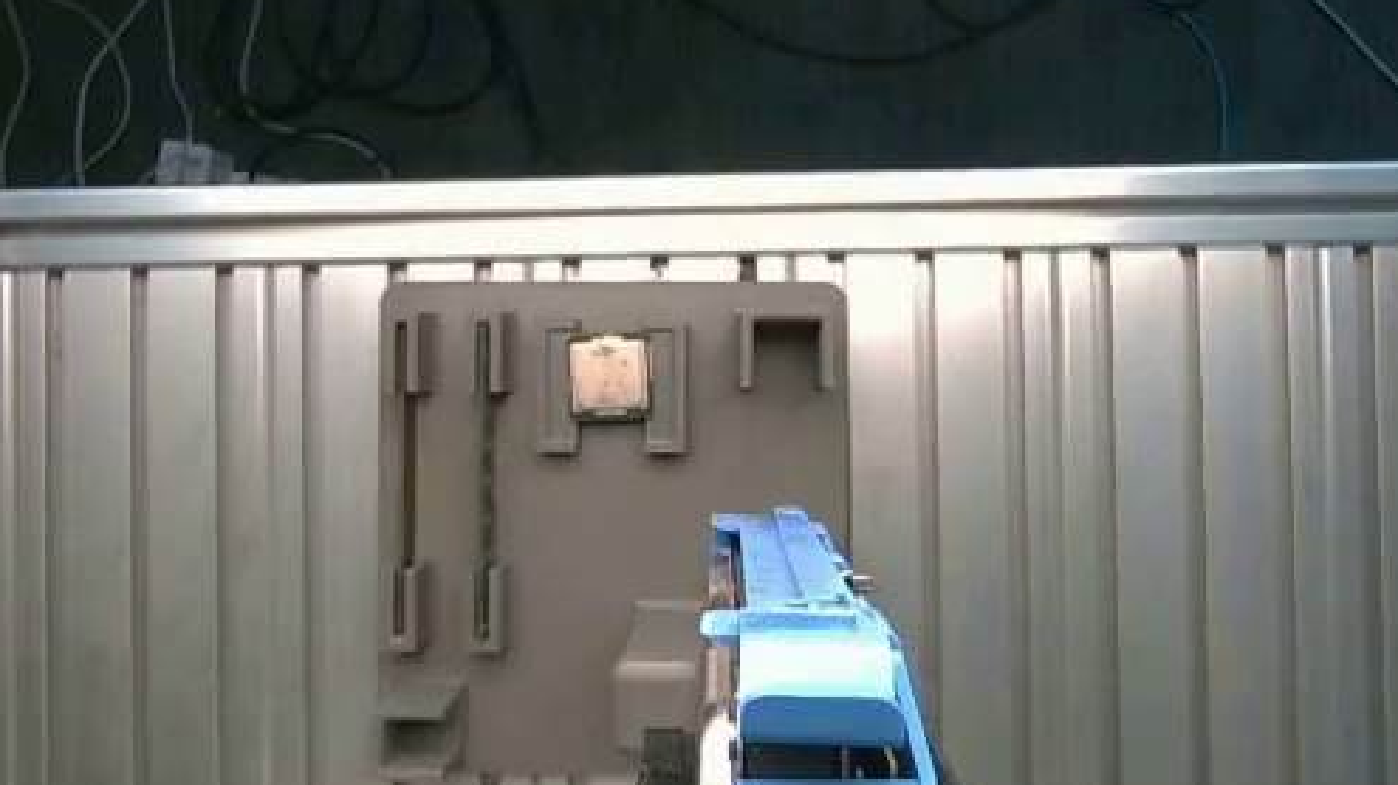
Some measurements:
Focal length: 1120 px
Moving the grey fixture plate at pixel (450, 501) over to the disk requires a horizontal shift in the frame to the right.
the disk is the destination; in depth from the camera, the CPU chip goes closer
In image terms, the vertical direction the grey fixture plate at pixel (450, 501) must move to reach the CPU chip is up.
the disk is the destination; in depth from the camera, the grey fixture plate at pixel (450, 501) goes closer
The vertical direction in the picture that takes the disk to the CPU chip is up.
